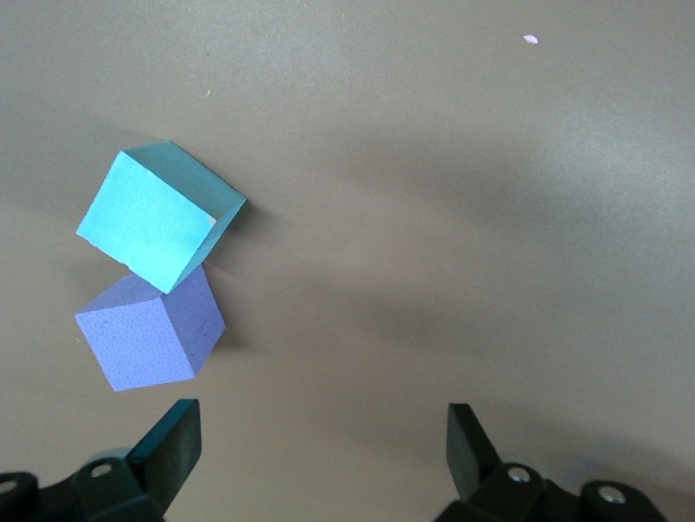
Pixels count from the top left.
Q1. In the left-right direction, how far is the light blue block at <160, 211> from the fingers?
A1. 0.096 m to the left.

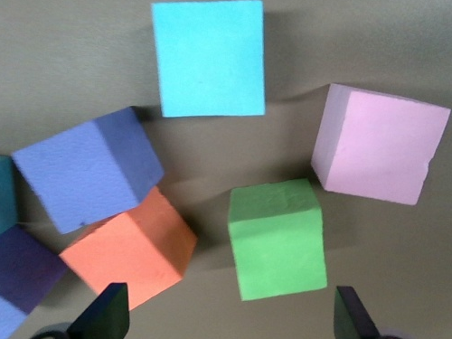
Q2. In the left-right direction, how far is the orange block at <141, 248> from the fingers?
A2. 0.065 m to the left.

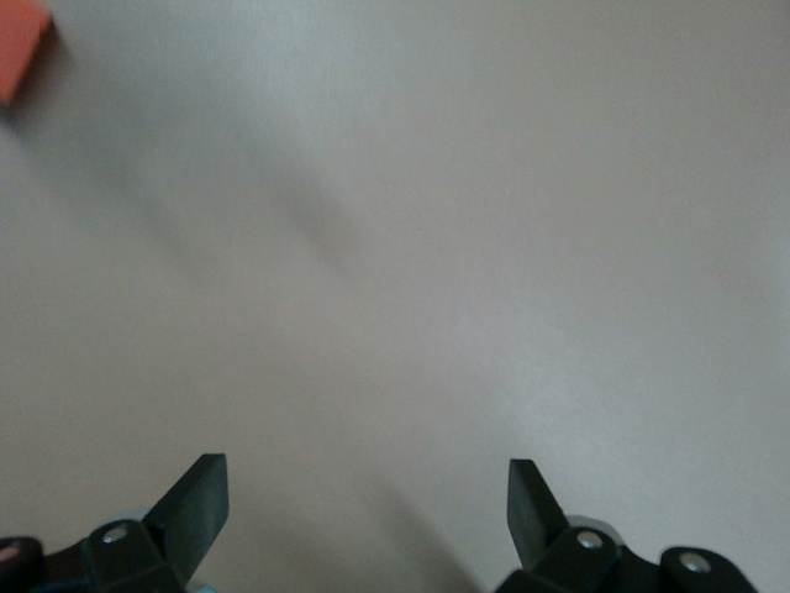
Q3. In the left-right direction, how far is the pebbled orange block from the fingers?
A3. 0.216 m to the left.

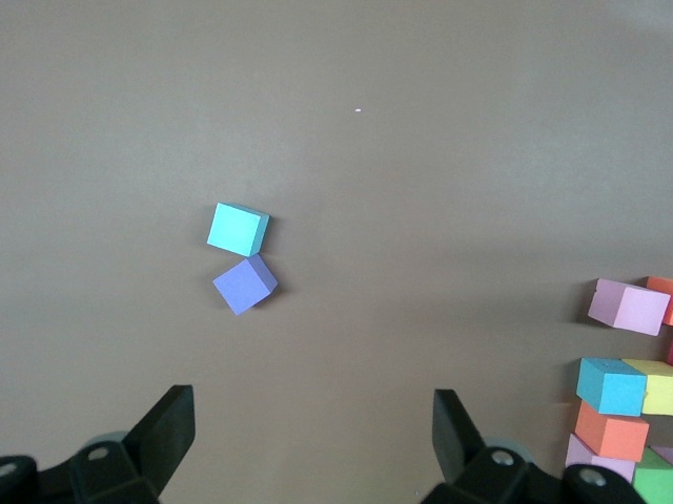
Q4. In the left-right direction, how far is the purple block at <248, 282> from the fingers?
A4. 0.116 m to the left.

